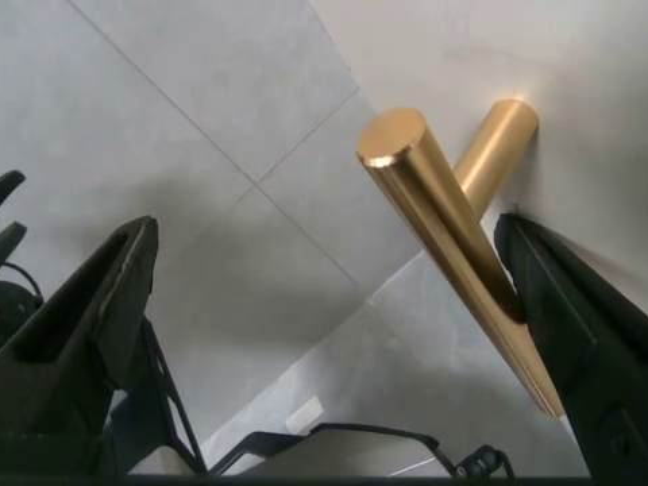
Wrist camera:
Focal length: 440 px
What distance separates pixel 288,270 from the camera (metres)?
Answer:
The camera is 0.779 metres from pixel 288,270.
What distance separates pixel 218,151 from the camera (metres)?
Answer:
The camera is 0.596 metres from pixel 218,151.
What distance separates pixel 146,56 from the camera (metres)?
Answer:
The camera is 0.491 metres from pixel 146,56.
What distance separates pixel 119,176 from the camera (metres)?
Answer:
The camera is 0.561 metres from pixel 119,176.
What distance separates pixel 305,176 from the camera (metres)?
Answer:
The camera is 0.679 metres from pixel 305,176.
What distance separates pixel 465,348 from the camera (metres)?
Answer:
The camera is 0.760 metres from pixel 465,348.
